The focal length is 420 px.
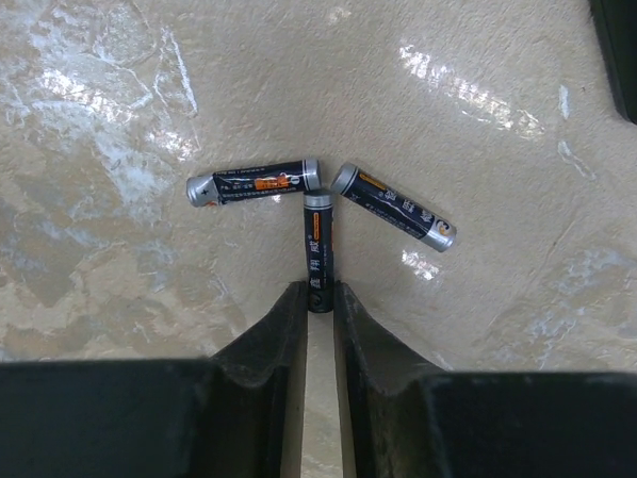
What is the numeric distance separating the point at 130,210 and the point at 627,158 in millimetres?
162

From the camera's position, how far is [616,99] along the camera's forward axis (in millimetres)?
119

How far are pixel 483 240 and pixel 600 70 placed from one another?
0.059 m

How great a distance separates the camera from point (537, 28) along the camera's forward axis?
4.55 inches

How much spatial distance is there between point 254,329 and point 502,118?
9.5cm

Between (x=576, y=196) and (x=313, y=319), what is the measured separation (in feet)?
0.322

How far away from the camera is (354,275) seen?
148mm

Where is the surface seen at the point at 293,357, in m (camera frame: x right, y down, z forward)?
(-0.005, 0.025, 0.087)

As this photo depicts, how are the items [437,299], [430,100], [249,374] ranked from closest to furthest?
1. [249,374]
2. [430,100]
3. [437,299]

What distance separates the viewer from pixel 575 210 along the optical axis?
134 millimetres

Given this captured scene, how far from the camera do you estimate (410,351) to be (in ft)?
0.275

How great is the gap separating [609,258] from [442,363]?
69 mm

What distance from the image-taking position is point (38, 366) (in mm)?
34

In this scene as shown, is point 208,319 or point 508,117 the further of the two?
point 208,319

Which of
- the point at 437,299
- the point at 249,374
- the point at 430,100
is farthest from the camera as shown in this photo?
the point at 437,299

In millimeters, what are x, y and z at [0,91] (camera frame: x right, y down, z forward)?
(-100, -47, 132)

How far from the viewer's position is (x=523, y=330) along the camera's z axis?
15.2cm

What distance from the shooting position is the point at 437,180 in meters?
0.134

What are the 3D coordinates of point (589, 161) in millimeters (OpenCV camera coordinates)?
(84, -24, 128)

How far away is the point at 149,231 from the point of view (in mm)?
147

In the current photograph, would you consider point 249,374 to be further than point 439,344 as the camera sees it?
No

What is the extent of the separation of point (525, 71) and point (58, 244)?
0.165m

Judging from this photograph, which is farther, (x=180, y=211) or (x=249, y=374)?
(x=180, y=211)
